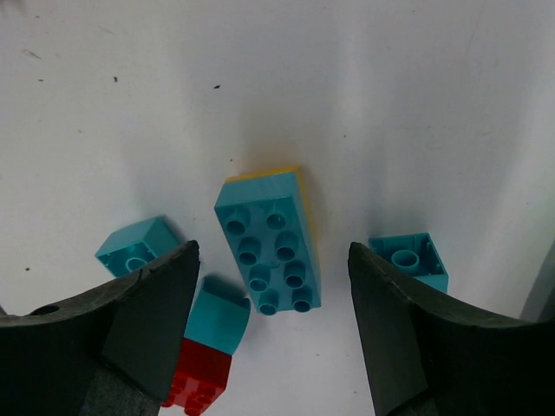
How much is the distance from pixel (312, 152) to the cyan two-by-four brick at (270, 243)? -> Around 1.9 inches, point to point.
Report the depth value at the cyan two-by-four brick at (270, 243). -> Depth: 5.5 inches.
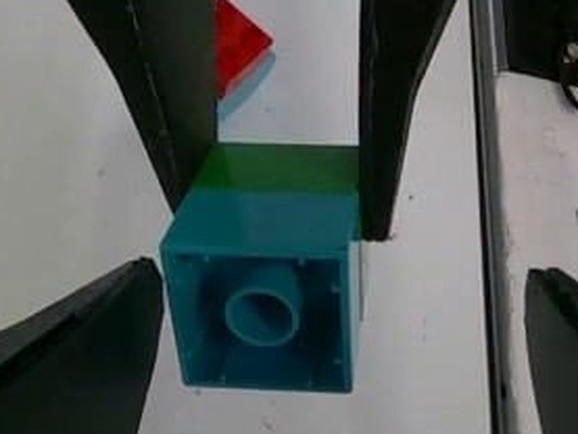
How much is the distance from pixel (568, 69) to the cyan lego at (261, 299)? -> Around 15.1 inches, point to point.
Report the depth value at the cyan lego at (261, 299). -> Depth: 5.8 inches.
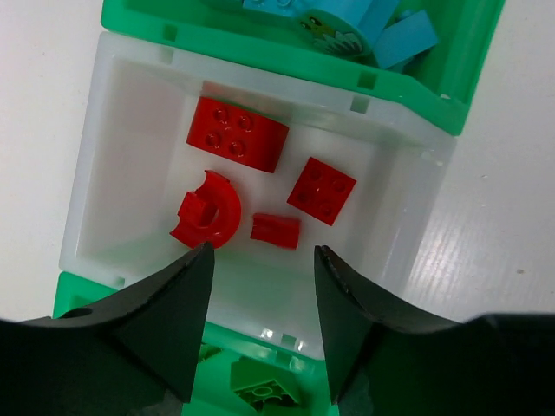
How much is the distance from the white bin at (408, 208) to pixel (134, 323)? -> Around 5.7 inches, point to point.
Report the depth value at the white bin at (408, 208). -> Depth: 6.9 inches.
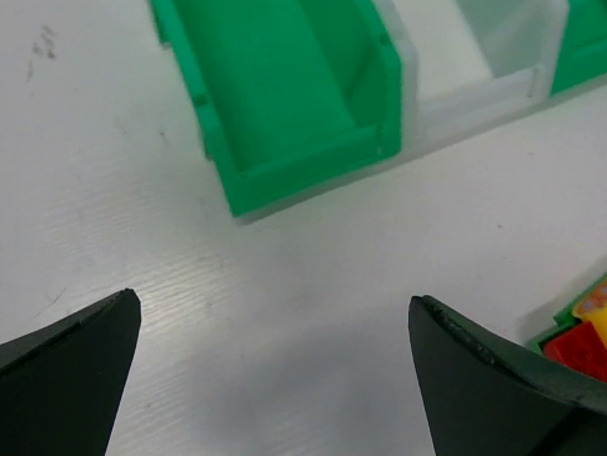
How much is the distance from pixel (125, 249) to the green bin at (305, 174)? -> Around 5.0 inches, point to point.
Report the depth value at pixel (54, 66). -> Depth: 13.2 inches.
